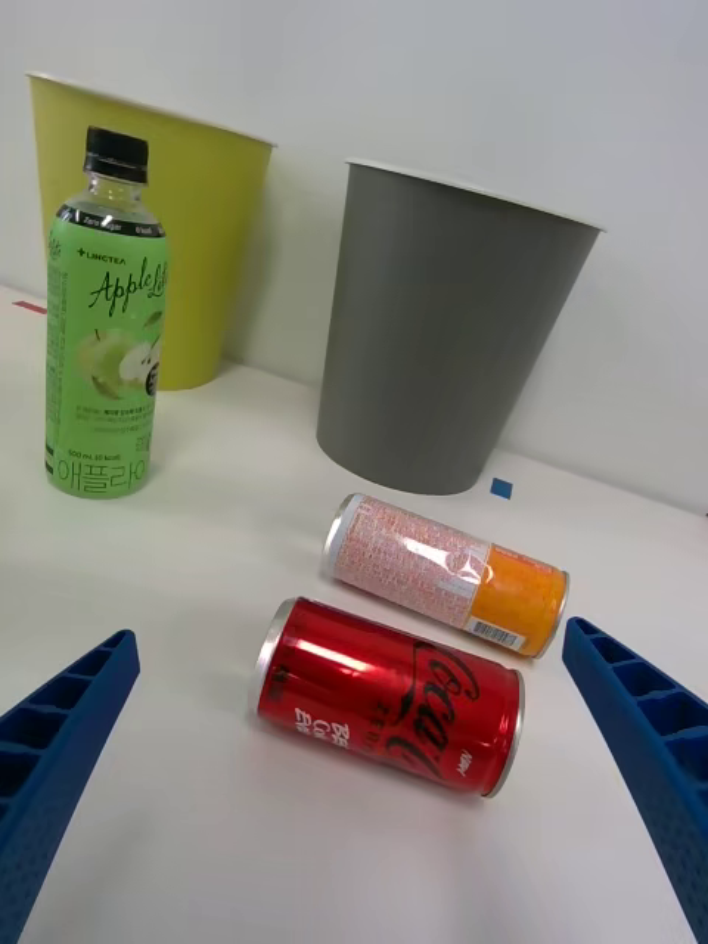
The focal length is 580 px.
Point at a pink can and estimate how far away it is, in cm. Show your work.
Position in the image: (447, 574)
Opposite edges: (330, 527), (560, 620)
Apparent span = sqrt((560 - 330)^2 + (620 - 527)^2) = 248 px
True span: about 13.3 cm
Depth = focal length * true span / apparent span = 580 * 13.3 / 248 = 31.1 cm
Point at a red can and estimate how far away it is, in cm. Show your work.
Position in the image: (390, 695)
Opposite edges: (260, 653), (518, 741)
Apparent span = sqrt((518 - 260)^2 + (741 - 653)^2) = 273 px
True span: about 10.4 cm
Depth = focal length * true span / apparent span = 580 * 10.4 / 273 = 22.1 cm
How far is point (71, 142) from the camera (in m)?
0.431
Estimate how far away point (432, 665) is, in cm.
23.1
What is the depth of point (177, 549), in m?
0.342
